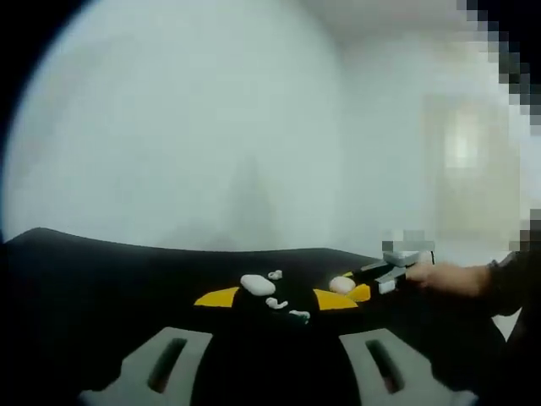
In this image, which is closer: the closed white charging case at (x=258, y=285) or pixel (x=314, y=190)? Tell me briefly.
Closer: the closed white charging case at (x=258, y=285)
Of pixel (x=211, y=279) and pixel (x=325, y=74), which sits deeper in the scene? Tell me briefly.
Pixel (x=325, y=74) lies farther out.
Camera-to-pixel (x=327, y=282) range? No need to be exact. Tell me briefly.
Estimated at 0.35 m.
